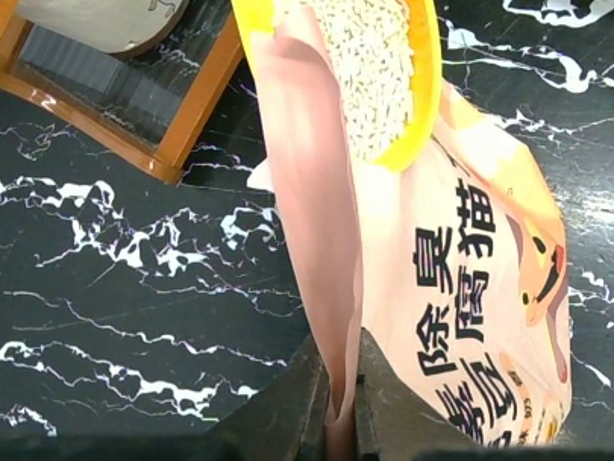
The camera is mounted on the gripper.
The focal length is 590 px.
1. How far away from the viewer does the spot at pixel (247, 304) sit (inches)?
Approx. 16.7 inches.
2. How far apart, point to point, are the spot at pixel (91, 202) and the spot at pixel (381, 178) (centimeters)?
Approx. 35.1 centimeters.
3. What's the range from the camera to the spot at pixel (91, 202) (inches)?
Approx. 18.4 inches.
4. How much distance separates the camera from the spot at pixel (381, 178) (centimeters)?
Approx. 17.1 centimeters.
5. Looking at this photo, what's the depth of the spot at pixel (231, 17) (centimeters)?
Approx. 40.8 centimeters.
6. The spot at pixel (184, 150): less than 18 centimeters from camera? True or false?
False.
